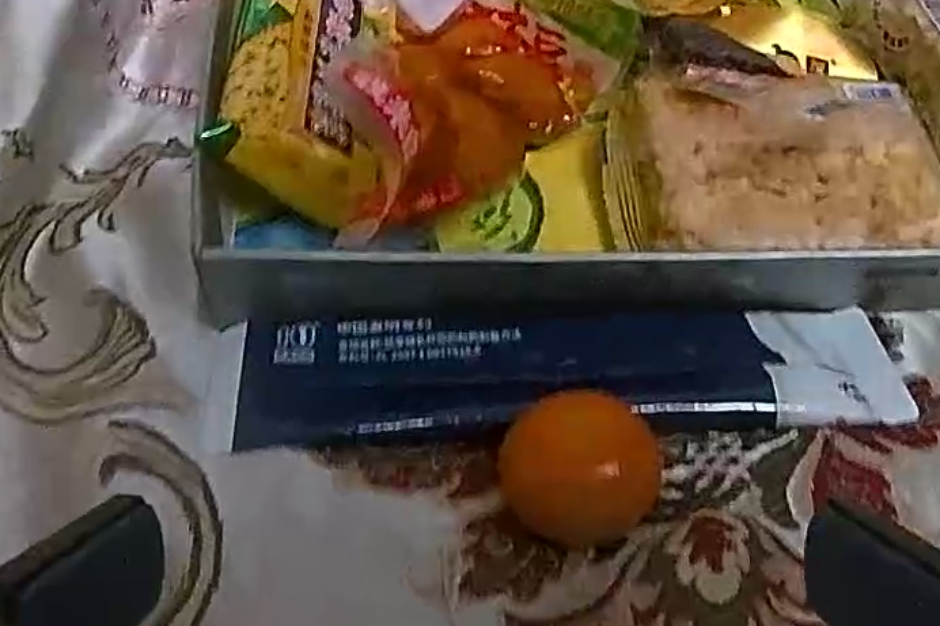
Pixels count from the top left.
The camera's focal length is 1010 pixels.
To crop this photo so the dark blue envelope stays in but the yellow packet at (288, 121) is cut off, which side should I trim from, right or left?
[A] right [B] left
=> B
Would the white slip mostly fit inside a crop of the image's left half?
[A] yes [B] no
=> B
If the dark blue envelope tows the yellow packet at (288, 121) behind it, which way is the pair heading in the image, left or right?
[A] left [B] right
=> B
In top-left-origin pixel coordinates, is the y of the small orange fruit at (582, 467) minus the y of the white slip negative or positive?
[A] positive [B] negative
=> A
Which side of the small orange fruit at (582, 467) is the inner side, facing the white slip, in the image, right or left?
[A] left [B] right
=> B
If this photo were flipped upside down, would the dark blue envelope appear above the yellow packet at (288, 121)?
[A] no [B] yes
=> B
